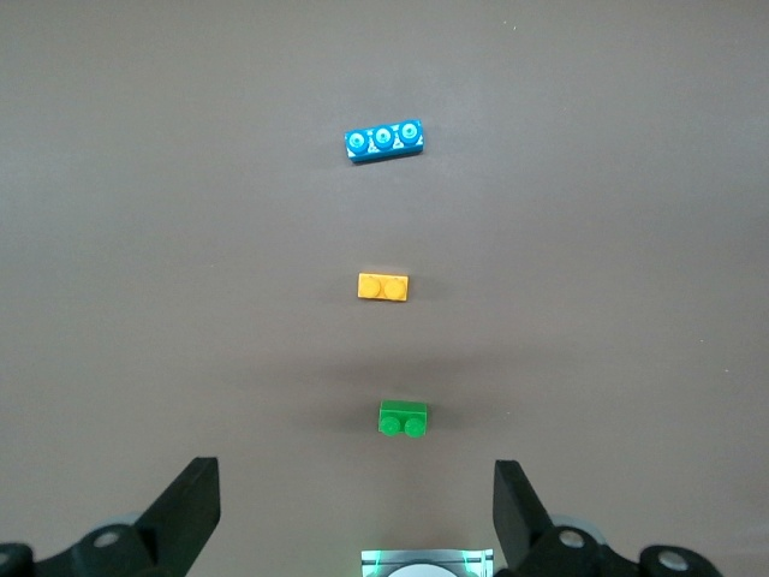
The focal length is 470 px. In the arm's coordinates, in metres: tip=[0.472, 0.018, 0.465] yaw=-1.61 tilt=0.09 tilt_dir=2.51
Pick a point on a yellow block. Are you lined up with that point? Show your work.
Yellow block: at (386, 287)
Going straight down, the gripper lands at: (398, 286)
Gap right in the image: about -0.015 m
Gap up in the image: about -0.002 m
Image right, in the arm's axes = (cos(yaw), sin(yaw)) = (cos(-1.61), sin(-1.61)) = (-0.039, -0.999)
Image up, in the arm's axes = (-sin(yaw), cos(yaw)) = (0.999, -0.039)
Move = gap right * image right + gap up * image up = -0.015 * (-0.039, -0.999) + (-0.002) * (0.999, -0.039) = (-0.001, 0.015) m
Target = tip + move = (0.472, 0.018) + (-0.001, 0.015) = (0.471, 0.033) m
Length of the move = sqrt((-0.001)^2 + 0.015^2) = 0.015 m
Lined up (within 0.02 m)? 0.015 < 0.02, so yes
